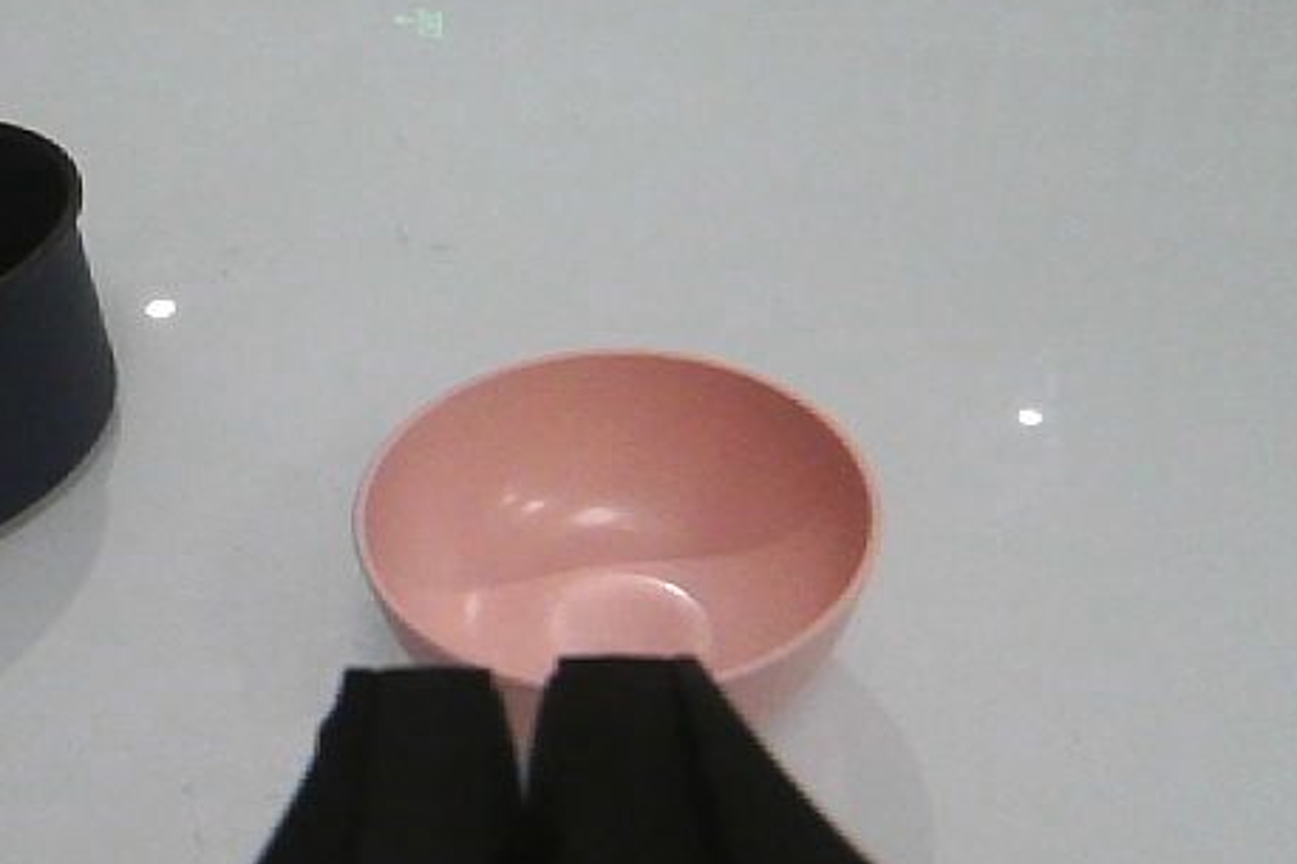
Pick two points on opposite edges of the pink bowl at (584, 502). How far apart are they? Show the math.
Actual size ≈ 13.0 cm
Opposite edges: (355, 520), (875, 540)
Size in pixels = sqrt((875 - 355)^2 + (540 - 520)^2) = 520 px
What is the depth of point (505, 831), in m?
0.089
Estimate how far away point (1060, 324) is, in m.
0.512
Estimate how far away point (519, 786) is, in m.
0.097
